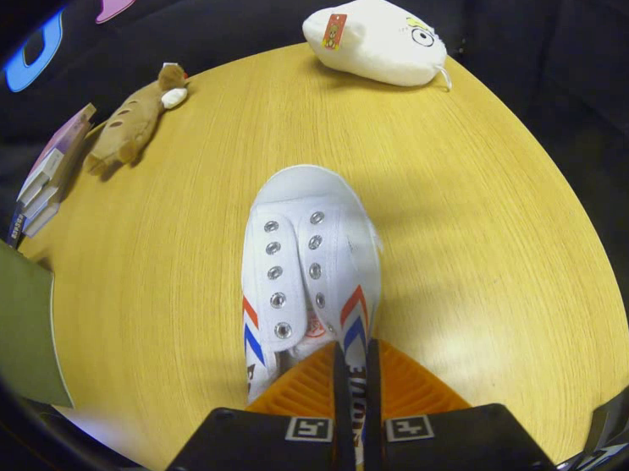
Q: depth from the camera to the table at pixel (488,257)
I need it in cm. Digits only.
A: 16.5
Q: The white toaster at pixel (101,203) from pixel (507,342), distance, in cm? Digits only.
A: Can't see any white toaster.
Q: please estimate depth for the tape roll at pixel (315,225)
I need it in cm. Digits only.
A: Not in this picture.
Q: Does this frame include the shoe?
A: Yes.
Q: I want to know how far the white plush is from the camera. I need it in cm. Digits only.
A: 21.4
